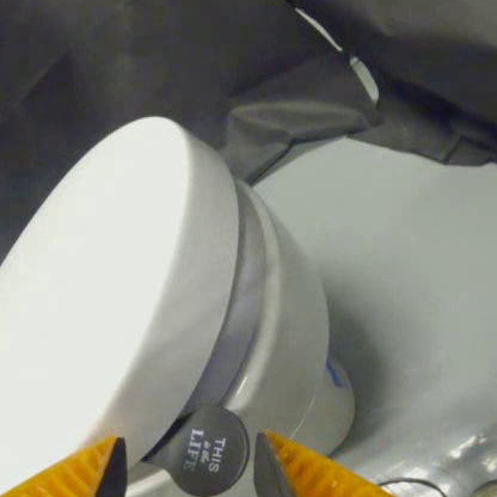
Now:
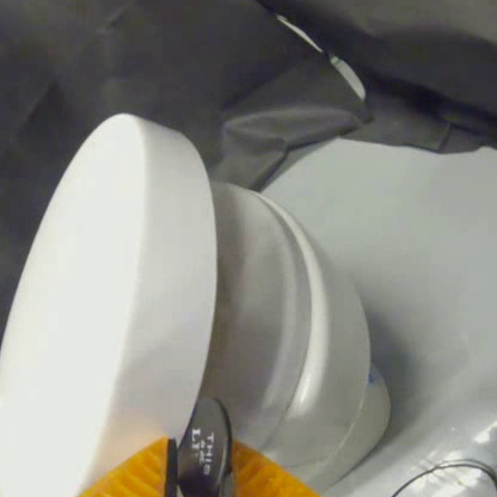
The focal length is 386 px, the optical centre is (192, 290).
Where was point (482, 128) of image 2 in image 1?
[492, 144]
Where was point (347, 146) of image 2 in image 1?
[351, 146]
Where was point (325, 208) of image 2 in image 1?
[318, 206]
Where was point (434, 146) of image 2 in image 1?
[439, 156]
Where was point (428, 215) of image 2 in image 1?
[422, 224]
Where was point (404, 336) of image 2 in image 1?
[380, 344]
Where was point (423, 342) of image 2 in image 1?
[396, 351]
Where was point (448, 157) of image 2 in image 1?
[452, 169]
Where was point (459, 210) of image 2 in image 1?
[455, 223]
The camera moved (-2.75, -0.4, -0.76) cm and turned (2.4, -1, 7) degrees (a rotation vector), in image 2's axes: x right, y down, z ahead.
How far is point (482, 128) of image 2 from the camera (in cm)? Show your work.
Same point in image 1: (492, 144)
Lens distortion: too large to triangulate
Depth: about 47.5 cm
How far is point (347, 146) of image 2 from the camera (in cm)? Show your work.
Same point in image 1: (351, 146)
Lens distortion: too large to triangulate
Depth: about 82.5 cm
